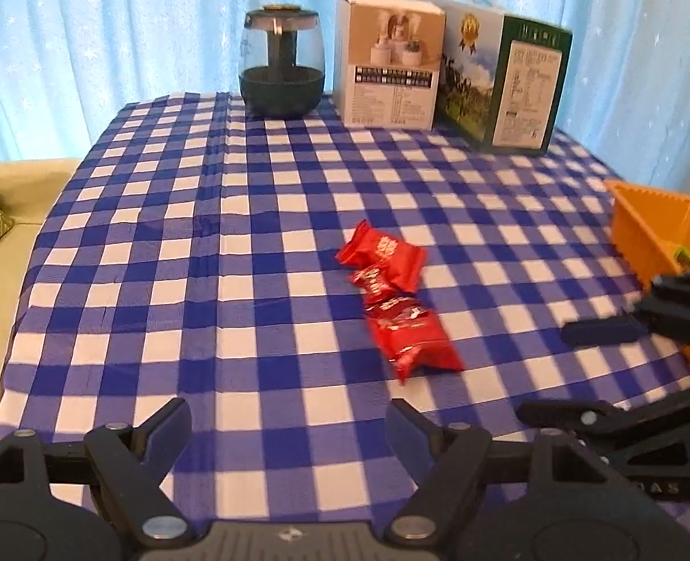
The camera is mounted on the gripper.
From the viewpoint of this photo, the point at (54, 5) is 65.8 cm away.
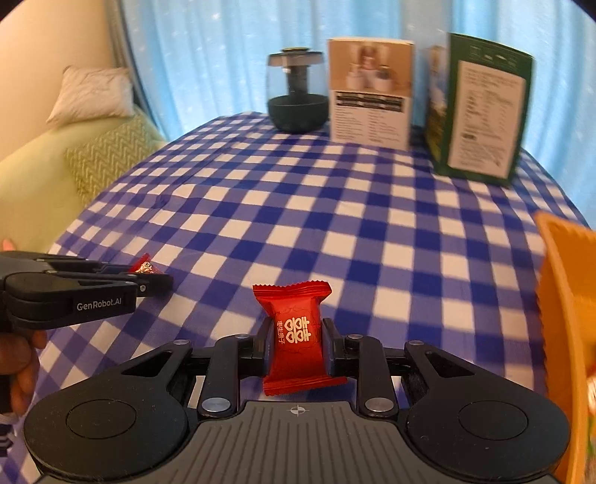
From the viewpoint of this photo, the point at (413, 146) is 41.2 cm away.
